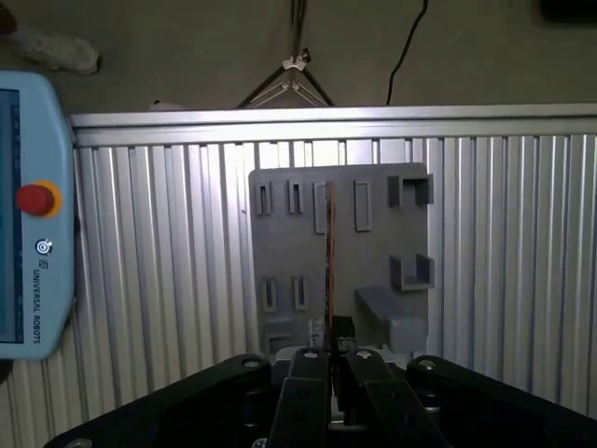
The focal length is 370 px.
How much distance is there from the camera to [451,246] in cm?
44.7

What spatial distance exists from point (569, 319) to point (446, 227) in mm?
206

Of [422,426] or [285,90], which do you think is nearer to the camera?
[422,426]

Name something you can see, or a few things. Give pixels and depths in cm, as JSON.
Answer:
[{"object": "grey holder tray", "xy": [373, 242], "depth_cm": 43.1}, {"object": "teach pendant", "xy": [29, 216], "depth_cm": 36.7}]

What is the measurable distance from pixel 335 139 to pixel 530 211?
0.257m

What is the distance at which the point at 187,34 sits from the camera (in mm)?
1119

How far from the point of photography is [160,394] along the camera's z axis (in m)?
0.098

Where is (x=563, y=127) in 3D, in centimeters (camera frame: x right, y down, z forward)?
(32.1, -12.2, 44.2)

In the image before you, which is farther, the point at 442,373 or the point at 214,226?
the point at 214,226

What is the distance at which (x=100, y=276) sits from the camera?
41.9 centimetres

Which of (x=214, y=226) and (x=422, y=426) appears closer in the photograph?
(x=422, y=426)

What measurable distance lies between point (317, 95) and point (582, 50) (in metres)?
0.968

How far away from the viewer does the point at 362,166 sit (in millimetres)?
422

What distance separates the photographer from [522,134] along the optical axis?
1.443ft

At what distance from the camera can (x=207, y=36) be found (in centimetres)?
112.3

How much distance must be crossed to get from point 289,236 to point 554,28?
1357 millimetres

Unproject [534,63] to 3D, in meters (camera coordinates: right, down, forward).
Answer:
(0.788, -0.550, 1.222)

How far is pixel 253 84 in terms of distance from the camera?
1.146 meters
